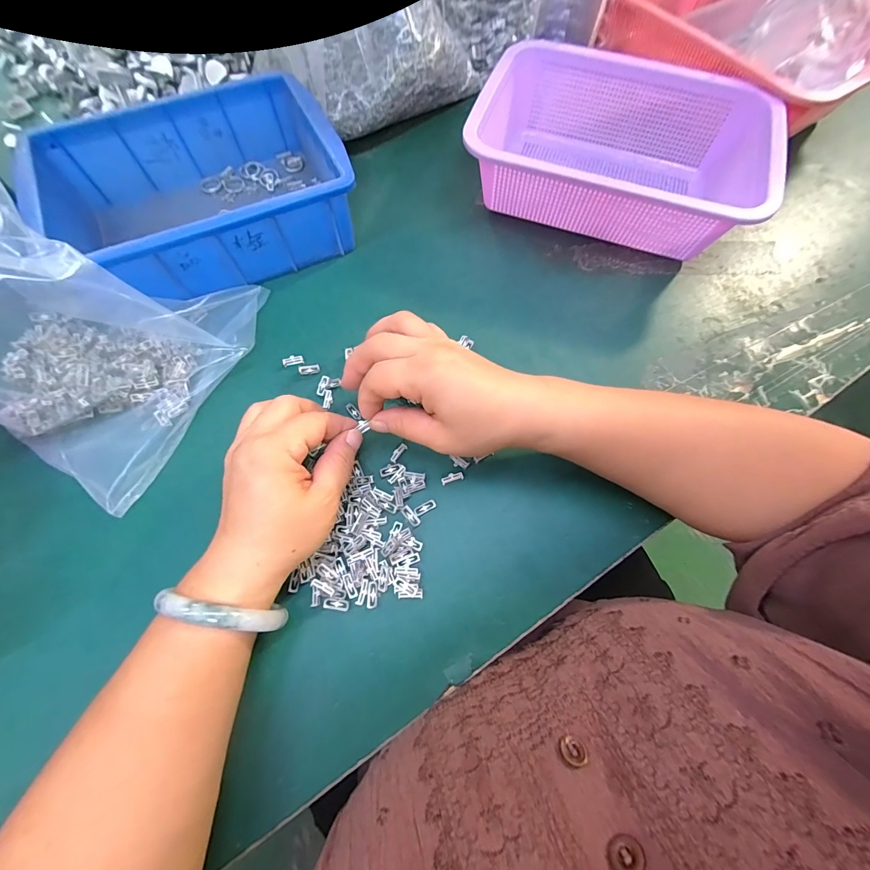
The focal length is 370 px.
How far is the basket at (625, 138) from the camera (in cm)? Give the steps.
Edge pixels: (467, 117), (785, 186)
Real span ≈ 32.4 cm
Apparent span = sqrt((785 - 467)^2 + (186 - 117)^2) = 325 px
Distance = focal length * real span / apparent span = 370 * 32.4 / 325 = 36.9 cm
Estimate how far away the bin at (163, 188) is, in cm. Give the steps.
Edge pixels: (25, 222), (343, 145)
Real span ≈ 29.8 cm
Apparent span = sqrt((343 - 25)^2 + (222 - 145)^2) = 327 px
Distance = focal length * real span / apparent span = 370 * 29.8 / 327 = 33.7 cm
